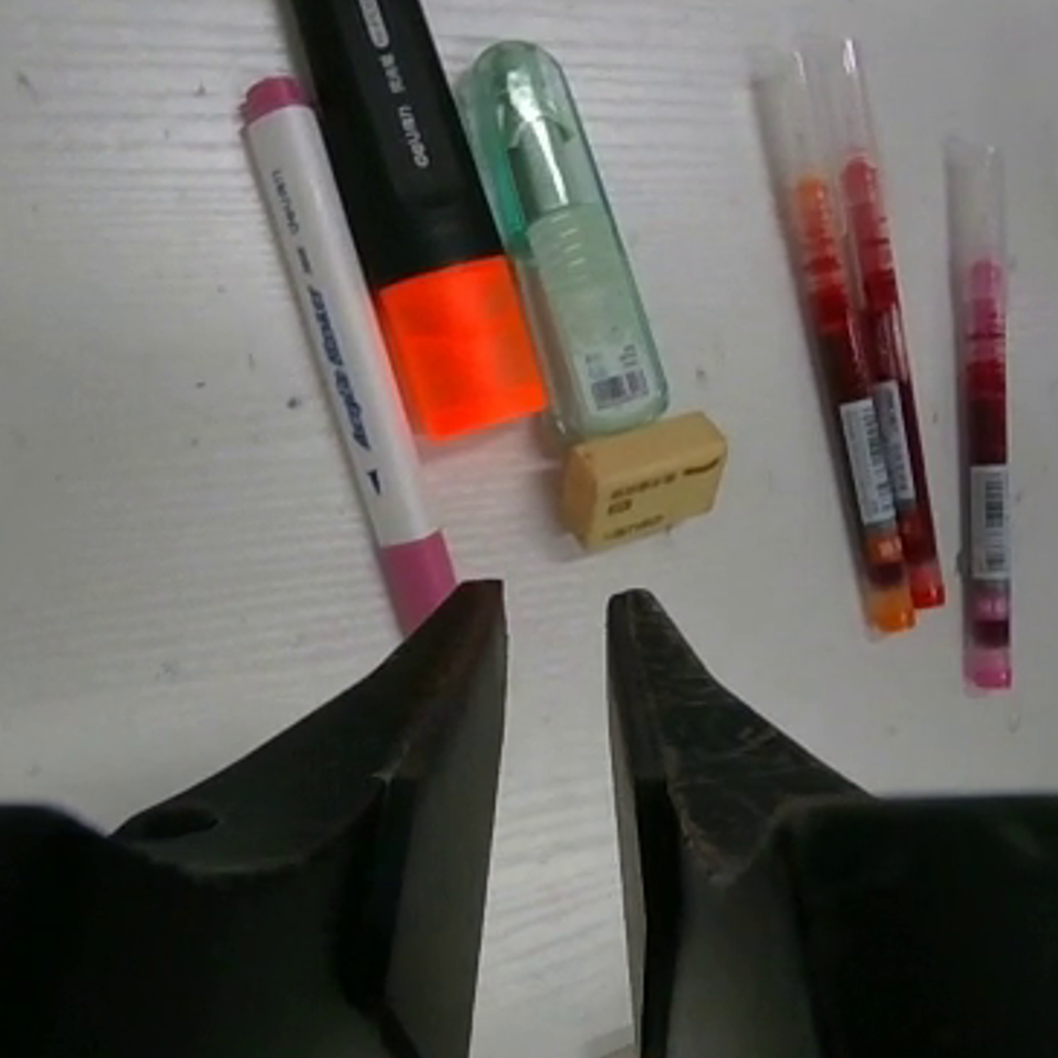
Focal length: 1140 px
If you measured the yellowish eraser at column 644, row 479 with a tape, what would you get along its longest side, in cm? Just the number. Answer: 3.6
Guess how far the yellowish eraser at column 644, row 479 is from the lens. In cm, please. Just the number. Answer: 23.3
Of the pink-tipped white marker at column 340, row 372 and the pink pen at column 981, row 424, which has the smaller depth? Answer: pink-tipped white marker
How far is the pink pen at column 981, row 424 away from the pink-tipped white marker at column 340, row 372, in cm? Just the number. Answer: 16.8
